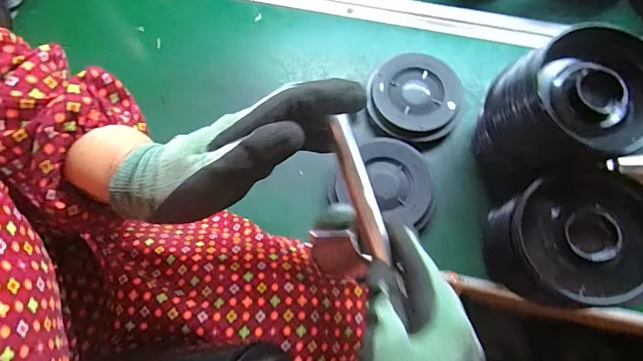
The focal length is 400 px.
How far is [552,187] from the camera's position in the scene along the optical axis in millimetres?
400

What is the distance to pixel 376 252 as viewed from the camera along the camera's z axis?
0.956ft

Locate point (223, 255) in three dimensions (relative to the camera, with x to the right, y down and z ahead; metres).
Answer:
(-0.086, 0.066, 0.356)

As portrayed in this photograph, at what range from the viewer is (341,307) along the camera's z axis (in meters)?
0.34

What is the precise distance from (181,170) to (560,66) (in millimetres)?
355

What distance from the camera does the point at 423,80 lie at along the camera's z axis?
0.51 metres

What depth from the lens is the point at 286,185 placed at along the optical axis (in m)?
0.50

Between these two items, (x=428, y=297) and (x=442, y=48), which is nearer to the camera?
(x=428, y=297)

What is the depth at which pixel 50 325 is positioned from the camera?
23.3 cm

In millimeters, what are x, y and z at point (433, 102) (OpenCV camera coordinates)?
(139, -97, 501)

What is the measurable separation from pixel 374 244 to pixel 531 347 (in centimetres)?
53.5

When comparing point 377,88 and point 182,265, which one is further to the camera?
point 377,88

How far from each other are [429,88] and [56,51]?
39.4 cm

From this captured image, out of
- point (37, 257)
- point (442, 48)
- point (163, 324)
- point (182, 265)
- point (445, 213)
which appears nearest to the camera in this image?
point (37, 257)

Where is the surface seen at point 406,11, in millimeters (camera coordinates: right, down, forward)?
(119, -236, 565)

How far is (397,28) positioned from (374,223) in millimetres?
365

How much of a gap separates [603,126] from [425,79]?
0.21 m

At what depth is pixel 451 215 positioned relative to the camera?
49.4 centimetres

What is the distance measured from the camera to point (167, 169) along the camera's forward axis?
248mm

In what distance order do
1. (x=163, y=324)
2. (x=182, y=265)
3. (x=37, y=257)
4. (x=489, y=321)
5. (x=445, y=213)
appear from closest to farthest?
(x=37, y=257) < (x=163, y=324) < (x=182, y=265) < (x=445, y=213) < (x=489, y=321)

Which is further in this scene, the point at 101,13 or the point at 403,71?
the point at 101,13

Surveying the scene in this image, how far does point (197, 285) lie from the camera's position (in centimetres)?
33.1

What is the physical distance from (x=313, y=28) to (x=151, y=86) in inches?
9.52
